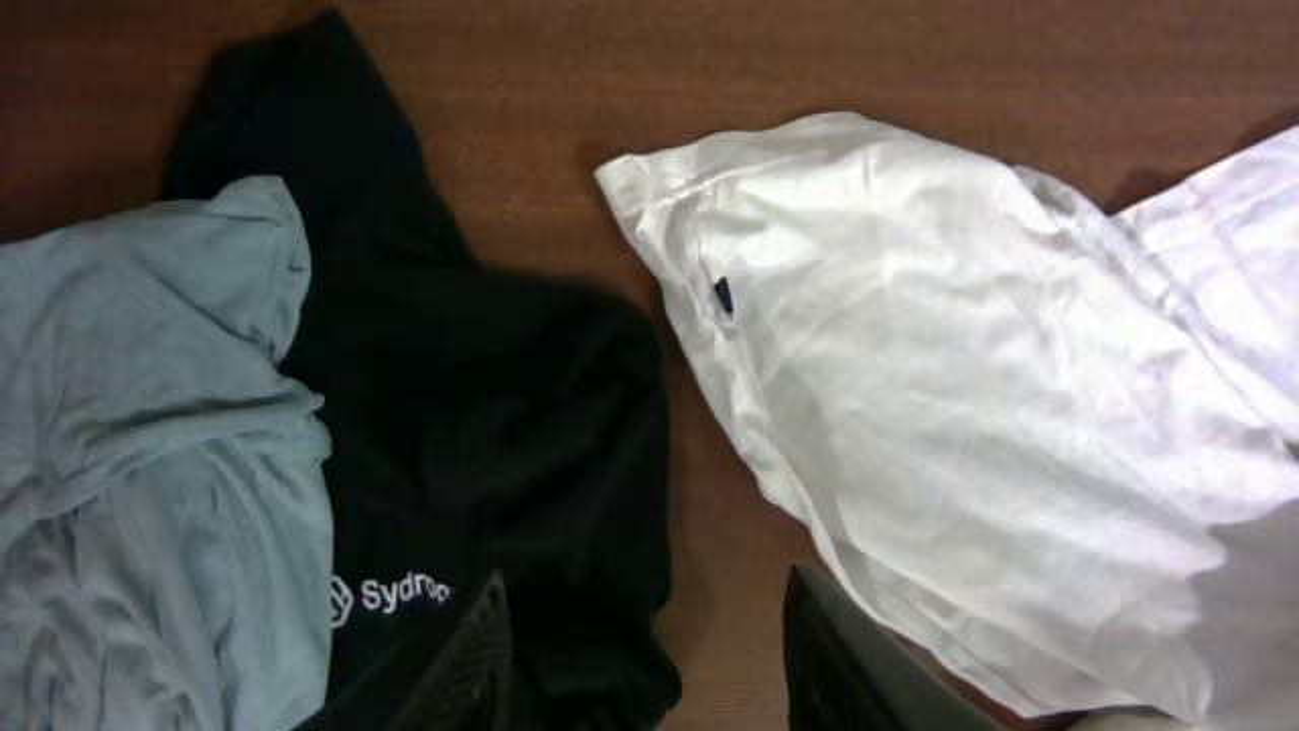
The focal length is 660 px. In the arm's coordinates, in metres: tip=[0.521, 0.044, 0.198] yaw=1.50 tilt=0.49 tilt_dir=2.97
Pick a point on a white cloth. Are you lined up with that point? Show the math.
White cloth: at (1030, 470)
Spot straight below the gripper: (624, 464)
Offset right in the picture ≈ 0.192 m
Offset up in the picture ≈ -0.005 m
Picture right, in the arm's axes = (cos(yaw), sin(yaw)) = (cos(1.50), sin(1.50)) = (0.071, 0.997)
Picture up, in the arm's axes = (-sin(yaw), cos(yaw)) = (-0.997, 0.071)
Move = offset right × picture right + offset up × picture up = 0.192 × (0.071, 0.997) + (-0.005) × (-0.997, 0.071) = (0.019, 0.191) m
Goal = tip + move = (0.521, 0.044) + (0.019, 0.191) = (0.540, 0.235) m
Length of the move = √(0.019² + 0.191²) = 0.192 m
Lined up (within 0.02 m)? 0.192 ≥ 0.02, so no
